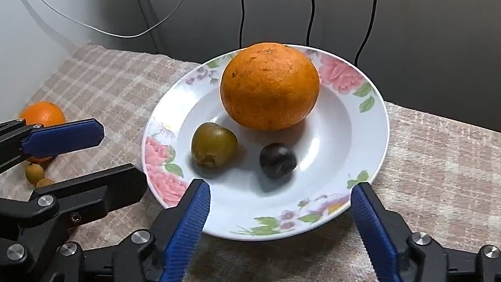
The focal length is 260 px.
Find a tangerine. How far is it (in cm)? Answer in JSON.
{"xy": [270, 82], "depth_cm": 16.4}
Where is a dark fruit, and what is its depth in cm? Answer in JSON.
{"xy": [277, 159], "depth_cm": 16.6}
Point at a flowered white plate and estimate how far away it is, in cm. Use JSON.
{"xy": [339, 146], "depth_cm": 17.9}
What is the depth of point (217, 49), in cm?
47.6
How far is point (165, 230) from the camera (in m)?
0.078
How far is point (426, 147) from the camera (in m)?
0.184
